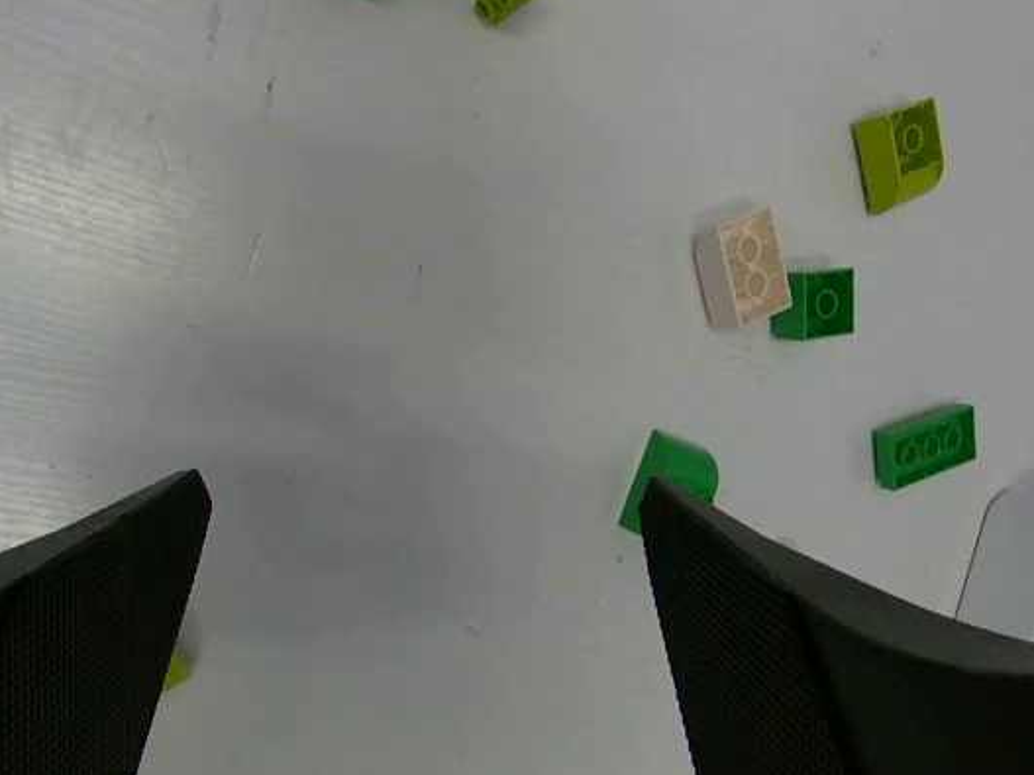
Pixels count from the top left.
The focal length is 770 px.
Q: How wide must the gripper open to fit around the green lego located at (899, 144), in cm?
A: 4.1 centimeters
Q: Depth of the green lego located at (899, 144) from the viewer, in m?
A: 0.361 meters
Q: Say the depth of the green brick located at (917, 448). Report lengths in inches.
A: 15.8 inches
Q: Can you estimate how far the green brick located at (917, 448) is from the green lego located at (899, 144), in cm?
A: 15.6 centimeters
